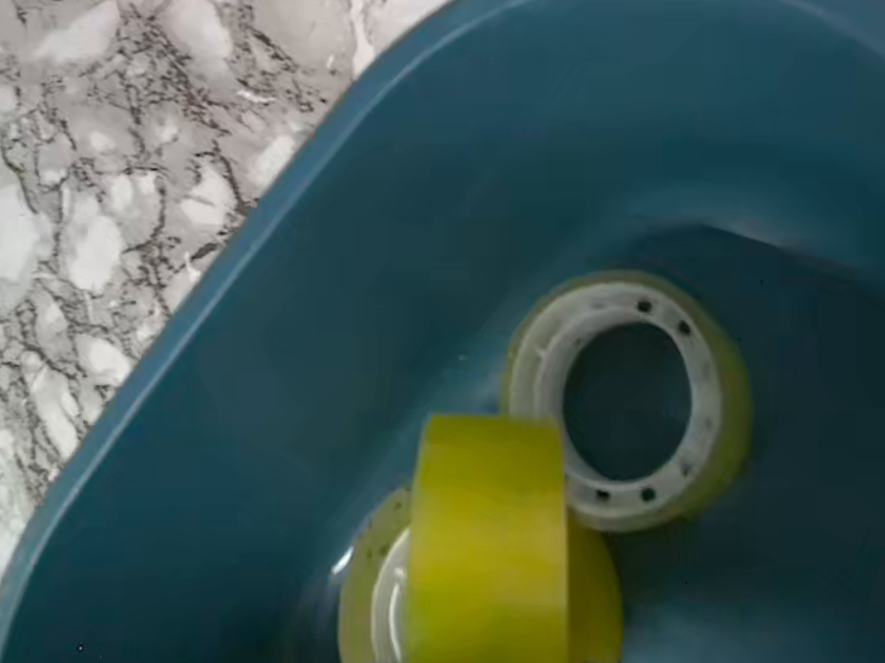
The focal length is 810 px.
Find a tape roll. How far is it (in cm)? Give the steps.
Pixel: (488, 583)
Opposite edges: (405, 624), (568, 629)
Size in the image = √((568 − 405)² + (629 − 624)²) = 163 px
Real size ≈ 1.7 cm
Depth = focal length × real size / size in the image = 810 × 1.7 / 163 = 8.4 cm
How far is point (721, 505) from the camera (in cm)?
13.4
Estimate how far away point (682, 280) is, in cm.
14.2
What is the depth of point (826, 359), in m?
0.13
